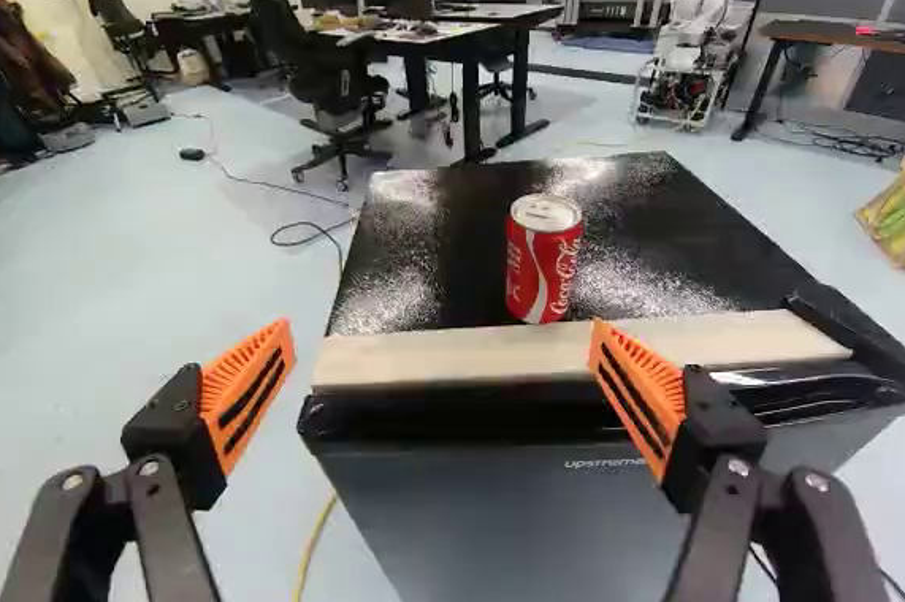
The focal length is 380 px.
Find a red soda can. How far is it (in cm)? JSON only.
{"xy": [544, 262], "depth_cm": 29.6}
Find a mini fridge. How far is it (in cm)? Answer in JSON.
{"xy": [504, 518], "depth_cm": 37.1}
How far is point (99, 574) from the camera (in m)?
0.10
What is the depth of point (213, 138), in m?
3.17
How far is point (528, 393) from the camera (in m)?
0.29
